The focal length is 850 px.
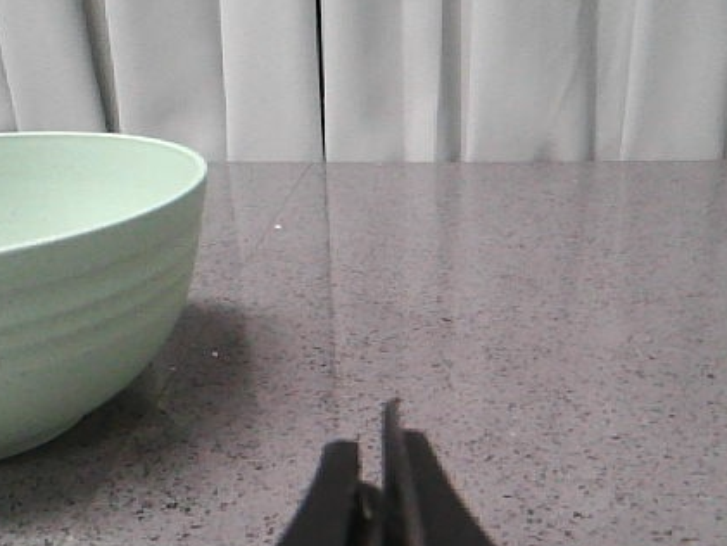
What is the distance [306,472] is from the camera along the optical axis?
0.305m

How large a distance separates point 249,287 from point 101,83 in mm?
391

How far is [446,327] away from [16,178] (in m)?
0.220

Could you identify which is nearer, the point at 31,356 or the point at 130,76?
the point at 31,356

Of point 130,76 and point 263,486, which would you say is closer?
point 263,486

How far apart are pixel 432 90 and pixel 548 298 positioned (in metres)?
0.334

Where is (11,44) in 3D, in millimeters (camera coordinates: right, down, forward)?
(-309, -201, 751)

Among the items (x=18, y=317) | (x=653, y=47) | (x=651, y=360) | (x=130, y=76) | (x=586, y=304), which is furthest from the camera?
(x=130, y=76)

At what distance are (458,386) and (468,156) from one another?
0.425m

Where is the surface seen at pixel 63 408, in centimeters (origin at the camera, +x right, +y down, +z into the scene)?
(-10.2, 4.6, 29.0)

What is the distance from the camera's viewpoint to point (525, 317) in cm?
43.1

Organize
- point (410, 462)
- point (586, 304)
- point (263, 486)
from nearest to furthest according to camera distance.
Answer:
point (410, 462)
point (263, 486)
point (586, 304)

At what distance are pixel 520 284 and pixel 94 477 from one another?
0.258m

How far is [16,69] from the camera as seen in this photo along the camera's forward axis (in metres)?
0.761

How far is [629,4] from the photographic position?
0.696 metres

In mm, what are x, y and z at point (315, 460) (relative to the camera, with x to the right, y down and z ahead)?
(-18, 69, 312)

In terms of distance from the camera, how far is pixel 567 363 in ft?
1.247

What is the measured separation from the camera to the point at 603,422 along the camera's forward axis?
33.3cm

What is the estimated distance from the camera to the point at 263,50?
2.429ft

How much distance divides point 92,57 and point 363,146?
255 mm

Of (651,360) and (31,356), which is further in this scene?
(651,360)

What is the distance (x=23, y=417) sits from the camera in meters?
0.281

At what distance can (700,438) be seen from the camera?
1.051ft
